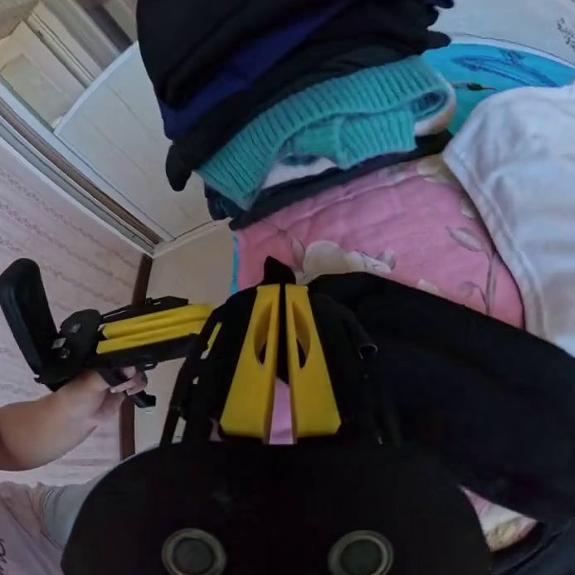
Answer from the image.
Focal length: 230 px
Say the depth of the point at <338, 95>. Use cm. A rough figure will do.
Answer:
13 centimeters
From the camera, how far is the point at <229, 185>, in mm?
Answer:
193 millimeters
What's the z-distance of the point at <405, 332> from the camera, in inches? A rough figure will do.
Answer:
6 inches
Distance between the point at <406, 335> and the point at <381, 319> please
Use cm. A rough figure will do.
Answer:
2 centimeters
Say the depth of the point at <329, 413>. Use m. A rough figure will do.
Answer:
0.06 meters
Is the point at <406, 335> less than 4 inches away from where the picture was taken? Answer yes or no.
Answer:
no
